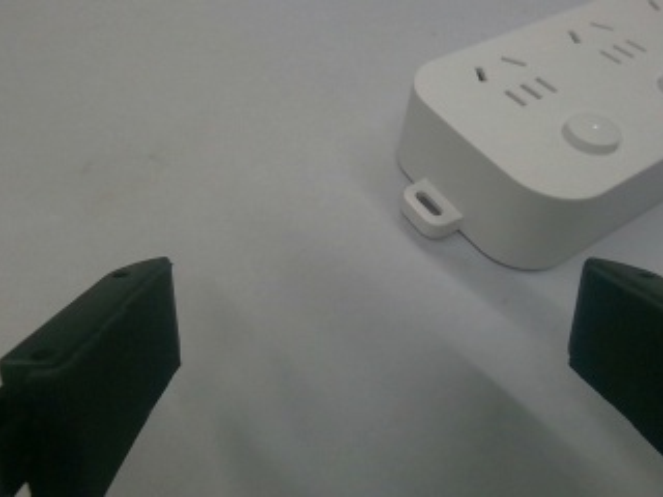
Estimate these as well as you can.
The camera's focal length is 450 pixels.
For the point at (347,44) versus the point at (222,357), the deeper object is the point at (347,44).
The distance between the lens and the point at (268,365) is 116 mm.
The depth of the power strip at pixel (589,125) is 124 mm.
The range from the camera to the point at (77,230) is 139 mm.
